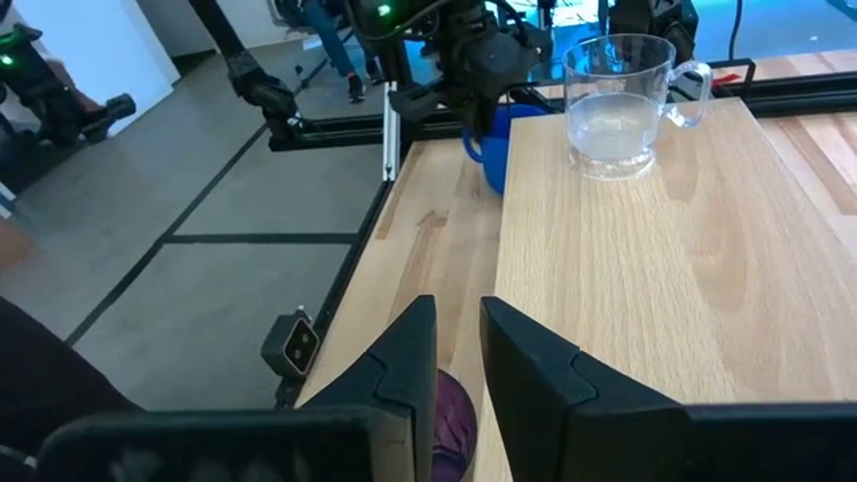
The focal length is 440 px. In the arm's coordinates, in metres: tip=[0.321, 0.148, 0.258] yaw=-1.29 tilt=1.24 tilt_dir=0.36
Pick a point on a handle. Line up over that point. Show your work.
Handle: at (676, 118)
Going straight down, the gripper lands: below the picture
Gap right in the picture: about 0.162 m
Gap up in the picture: about 0.240 m
Picture right, in the arm's axes = (cos(yaw), sin(yaw)) = (cos(-1.29), sin(-1.29)) = (0.277, -0.961)
Picture up, in the arm's axes = (-sin(yaw), cos(yaw)) = (0.961, 0.277)
Move = gap right * picture right + gap up * picture up = 0.162 * (0.277, -0.961) + 0.240 * (0.961, 0.277) = (0.276, -0.089) m
Goal = tip + move = (0.321, 0.148) + (0.276, -0.089) = (0.597, 0.059) m
Length of the move = sqrt(0.276^2 + (-0.089)^2) = 0.290 m
Lined up already (within 0.02 m)? 0.290 >= 0.02, so no
